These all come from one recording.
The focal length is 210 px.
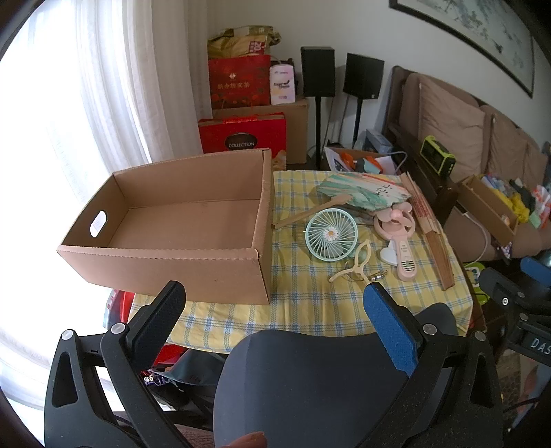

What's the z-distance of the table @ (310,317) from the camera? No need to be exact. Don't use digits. thirty centimetres
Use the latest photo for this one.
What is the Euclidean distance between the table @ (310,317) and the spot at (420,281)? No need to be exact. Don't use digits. twenty-three centimetres
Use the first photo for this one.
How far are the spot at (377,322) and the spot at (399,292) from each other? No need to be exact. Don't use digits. thirty centimetres
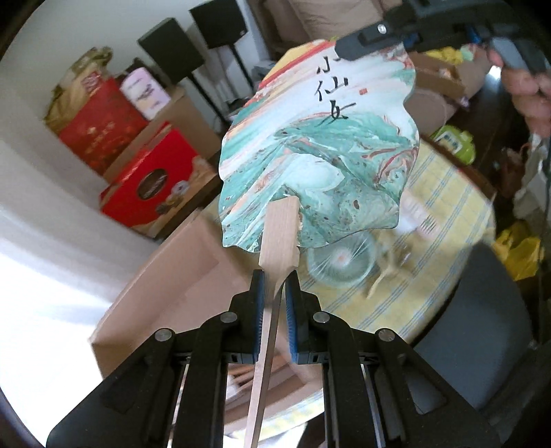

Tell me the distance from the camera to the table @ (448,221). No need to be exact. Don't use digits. twenty-eight centimetres
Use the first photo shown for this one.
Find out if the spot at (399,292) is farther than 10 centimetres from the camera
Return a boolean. true
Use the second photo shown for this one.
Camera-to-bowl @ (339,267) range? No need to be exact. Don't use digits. thirty centimetres
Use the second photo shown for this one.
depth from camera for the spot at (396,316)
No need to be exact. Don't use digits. twenty-five centimetres
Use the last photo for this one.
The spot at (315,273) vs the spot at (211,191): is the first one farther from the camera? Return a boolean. false
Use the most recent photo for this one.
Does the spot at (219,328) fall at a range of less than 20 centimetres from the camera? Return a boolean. true
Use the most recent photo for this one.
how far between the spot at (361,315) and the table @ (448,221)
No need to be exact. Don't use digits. twenty-two centimetres
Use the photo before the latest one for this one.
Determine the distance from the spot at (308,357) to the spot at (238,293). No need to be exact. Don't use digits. twelve centimetres
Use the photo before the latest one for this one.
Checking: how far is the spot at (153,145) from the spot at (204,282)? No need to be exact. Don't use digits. thirty-seven centimetres
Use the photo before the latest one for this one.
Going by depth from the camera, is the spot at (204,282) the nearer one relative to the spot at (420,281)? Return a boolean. true
